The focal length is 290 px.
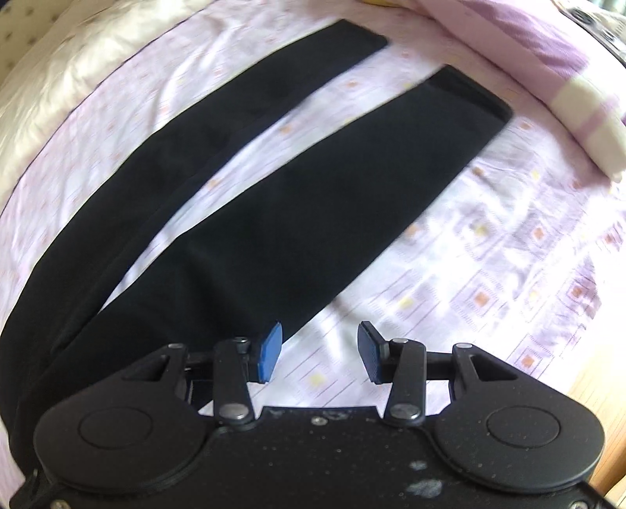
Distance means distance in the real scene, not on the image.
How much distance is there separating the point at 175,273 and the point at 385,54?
0.340 m

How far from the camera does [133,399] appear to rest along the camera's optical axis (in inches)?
2.06

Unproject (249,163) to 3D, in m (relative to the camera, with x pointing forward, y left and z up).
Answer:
(0.263, 0.068, 0.089)

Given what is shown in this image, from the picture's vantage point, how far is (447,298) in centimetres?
20.1

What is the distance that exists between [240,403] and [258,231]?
0.570 feet

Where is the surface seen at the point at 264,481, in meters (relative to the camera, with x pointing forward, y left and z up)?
(0.037, 0.009, -0.038)

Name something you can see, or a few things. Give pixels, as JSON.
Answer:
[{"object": "cream duvet", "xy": [59, 71]}]

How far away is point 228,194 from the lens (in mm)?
256

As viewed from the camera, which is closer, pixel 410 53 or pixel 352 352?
pixel 352 352

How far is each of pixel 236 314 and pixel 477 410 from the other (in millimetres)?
179

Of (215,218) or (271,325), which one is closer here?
(271,325)

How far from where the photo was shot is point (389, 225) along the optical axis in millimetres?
216

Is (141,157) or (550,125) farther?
(141,157)

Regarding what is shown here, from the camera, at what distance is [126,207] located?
258 millimetres

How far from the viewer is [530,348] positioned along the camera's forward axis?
0.184 m

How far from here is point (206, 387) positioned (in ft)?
0.588

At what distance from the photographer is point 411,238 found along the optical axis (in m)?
0.216

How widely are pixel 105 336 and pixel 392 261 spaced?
0.250 metres
